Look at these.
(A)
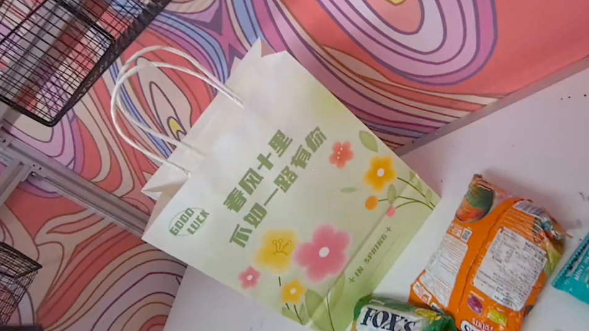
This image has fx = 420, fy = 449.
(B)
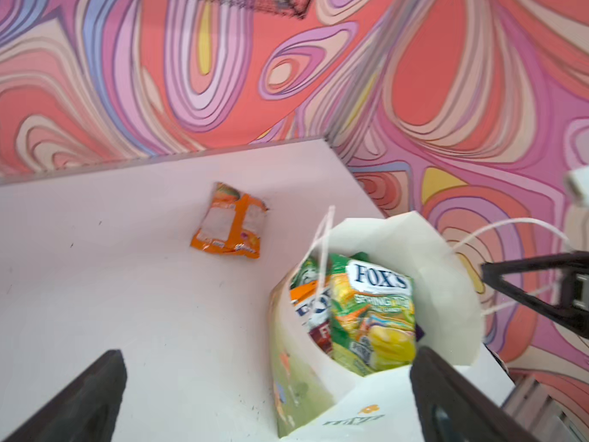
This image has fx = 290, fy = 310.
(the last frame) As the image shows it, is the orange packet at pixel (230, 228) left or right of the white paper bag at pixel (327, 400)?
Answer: left
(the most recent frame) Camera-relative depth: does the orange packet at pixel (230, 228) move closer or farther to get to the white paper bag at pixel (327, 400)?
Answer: closer
